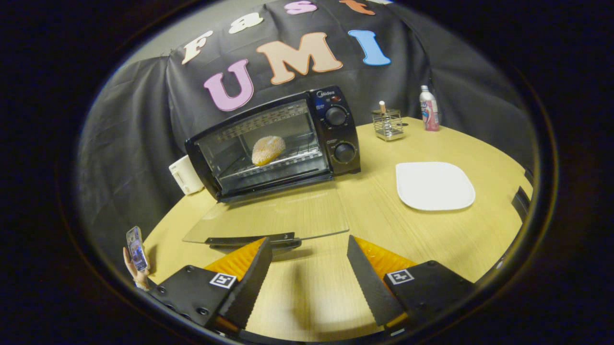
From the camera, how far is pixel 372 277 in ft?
0.239

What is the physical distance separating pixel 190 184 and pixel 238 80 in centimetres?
61.9

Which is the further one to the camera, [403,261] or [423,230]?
[423,230]

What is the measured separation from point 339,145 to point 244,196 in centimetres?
22.9

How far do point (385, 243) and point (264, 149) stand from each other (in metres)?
0.297

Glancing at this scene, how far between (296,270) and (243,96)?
838 mm

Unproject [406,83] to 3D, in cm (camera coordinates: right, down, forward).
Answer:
(49.9, -57.3, 54.9)

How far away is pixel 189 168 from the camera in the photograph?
1.598 feet

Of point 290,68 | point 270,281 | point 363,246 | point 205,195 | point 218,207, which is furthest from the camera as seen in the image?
point 290,68

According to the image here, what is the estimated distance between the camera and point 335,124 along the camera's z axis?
0.775 feet

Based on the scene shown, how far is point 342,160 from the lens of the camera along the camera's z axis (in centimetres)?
27.1

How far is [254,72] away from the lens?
559 mm

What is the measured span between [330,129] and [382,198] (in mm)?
153

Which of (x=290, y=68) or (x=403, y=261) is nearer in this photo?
(x=403, y=261)

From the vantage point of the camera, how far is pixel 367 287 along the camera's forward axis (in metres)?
0.077

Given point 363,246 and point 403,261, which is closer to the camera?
point 403,261

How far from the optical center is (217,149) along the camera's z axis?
334 mm

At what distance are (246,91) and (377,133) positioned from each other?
0.651 m

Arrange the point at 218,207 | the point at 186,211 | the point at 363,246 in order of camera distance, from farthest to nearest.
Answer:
the point at 186,211 → the point at 218,207 → the point at 363,246

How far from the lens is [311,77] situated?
581 mm

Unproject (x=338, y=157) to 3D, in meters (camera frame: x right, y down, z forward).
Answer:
(0.048, -0.043, 0.269)

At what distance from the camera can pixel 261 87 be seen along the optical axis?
1.999 feet

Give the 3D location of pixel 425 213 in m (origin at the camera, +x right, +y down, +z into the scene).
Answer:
(0.159, 0.056, 0.170)
